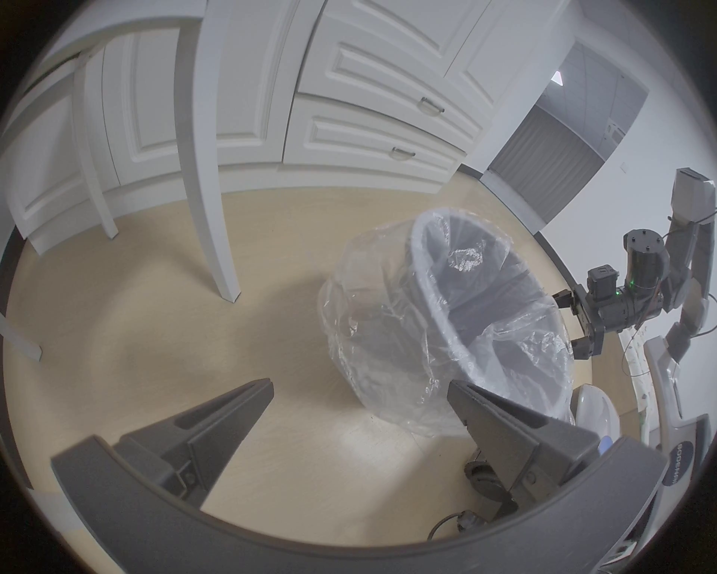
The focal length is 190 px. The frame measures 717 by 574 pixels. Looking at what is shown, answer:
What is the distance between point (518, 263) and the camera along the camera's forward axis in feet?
0.698

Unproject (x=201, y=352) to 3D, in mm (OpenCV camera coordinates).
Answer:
(-232, 96, 229)

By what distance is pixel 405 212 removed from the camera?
0.668 metres

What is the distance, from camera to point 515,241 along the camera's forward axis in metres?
1.107

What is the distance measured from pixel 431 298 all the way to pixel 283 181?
21.62 inches

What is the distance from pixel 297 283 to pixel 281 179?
1.103 feet

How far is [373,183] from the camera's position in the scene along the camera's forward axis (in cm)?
66.4

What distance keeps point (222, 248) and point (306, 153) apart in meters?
0.393

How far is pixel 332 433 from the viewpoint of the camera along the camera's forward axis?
0.238 m

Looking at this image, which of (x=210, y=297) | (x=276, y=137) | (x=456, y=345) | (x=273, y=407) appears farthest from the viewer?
(x=276, y=137)

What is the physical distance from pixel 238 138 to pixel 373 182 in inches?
18.62

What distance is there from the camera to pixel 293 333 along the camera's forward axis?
30.2 cm

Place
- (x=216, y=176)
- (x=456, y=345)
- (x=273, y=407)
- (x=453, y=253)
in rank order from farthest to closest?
(x=273, y=407) → (x=453, y=253) → (x=216, y=176) → (x=456, y=345)

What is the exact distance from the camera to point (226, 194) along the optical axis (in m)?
0.420

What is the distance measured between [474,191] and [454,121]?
113.0cm

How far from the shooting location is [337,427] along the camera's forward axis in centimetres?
24.5

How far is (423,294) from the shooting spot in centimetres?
11.2

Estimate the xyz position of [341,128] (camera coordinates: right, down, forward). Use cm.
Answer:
(-4.2, -41.9, 42.0)

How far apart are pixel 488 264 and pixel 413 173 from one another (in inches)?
25.39

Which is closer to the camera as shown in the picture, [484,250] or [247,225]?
[484,250]

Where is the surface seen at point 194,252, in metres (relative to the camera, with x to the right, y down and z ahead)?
(-0.319, -0.070, 0.306)

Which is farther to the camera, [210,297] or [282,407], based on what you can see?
[210,297]

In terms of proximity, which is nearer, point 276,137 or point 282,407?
point 282,407
